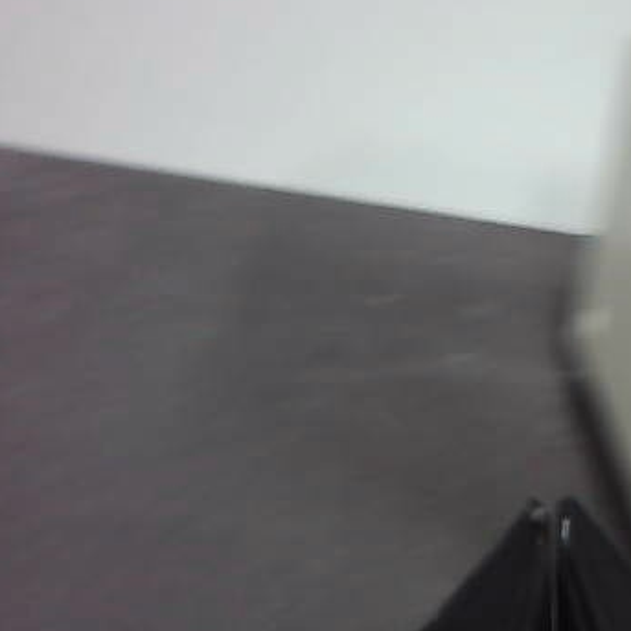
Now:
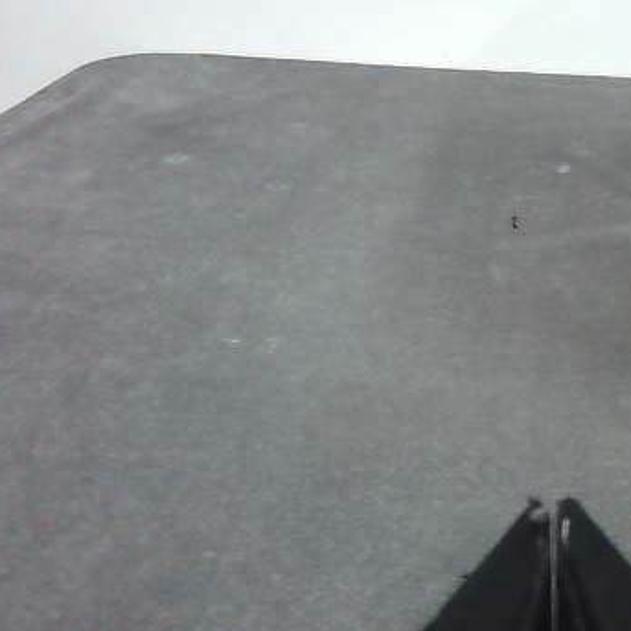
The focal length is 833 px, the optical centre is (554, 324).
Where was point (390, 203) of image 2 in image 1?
[198, 323]
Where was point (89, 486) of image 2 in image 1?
out of view
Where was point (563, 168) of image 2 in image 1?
[381, 301]
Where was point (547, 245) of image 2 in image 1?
[363, 379]
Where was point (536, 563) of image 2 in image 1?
on the gripper
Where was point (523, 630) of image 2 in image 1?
on the gripper
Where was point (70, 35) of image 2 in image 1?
out of view
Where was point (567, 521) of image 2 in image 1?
on the gripper
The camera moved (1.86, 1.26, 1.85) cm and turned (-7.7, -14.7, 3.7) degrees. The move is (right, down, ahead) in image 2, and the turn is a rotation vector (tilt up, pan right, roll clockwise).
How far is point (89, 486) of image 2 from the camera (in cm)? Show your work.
In image 1: out of view, so can't triangulate
Estimated depth ≈ 28.3 cm
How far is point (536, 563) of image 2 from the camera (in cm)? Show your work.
In image 1: it moves with the camera, so can't triangulate
Estimated depth ≈ 9.9 cm
